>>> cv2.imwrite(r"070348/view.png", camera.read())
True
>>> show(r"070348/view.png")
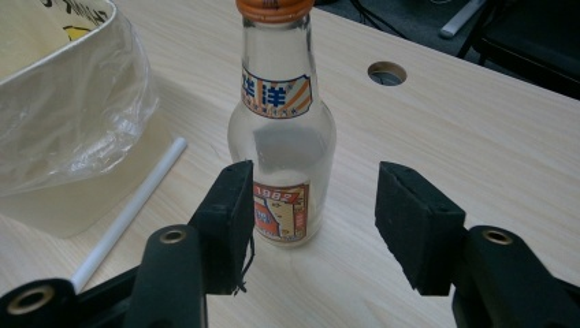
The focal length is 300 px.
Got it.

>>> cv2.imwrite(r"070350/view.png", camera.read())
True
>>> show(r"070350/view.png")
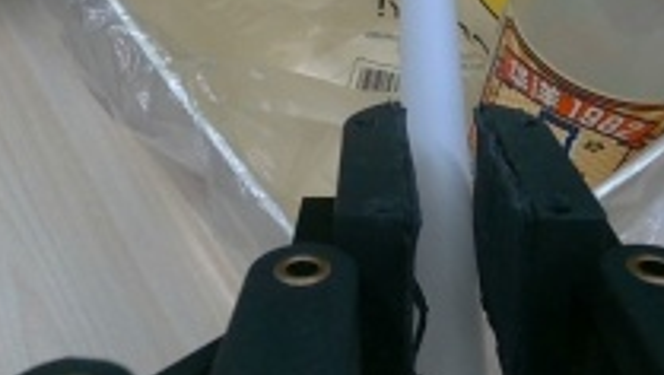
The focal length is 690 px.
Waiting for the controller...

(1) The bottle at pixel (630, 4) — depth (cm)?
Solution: 15.3
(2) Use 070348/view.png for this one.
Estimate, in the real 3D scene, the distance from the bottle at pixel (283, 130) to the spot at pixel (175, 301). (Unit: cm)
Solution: 9.9
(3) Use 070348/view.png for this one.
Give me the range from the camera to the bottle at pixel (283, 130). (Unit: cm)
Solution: 13.9
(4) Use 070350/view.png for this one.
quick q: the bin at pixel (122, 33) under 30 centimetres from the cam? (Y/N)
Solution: Y
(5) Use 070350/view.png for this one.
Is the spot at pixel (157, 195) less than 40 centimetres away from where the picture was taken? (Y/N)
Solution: Y
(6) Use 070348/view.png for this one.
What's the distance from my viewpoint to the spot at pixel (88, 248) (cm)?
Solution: 25.7
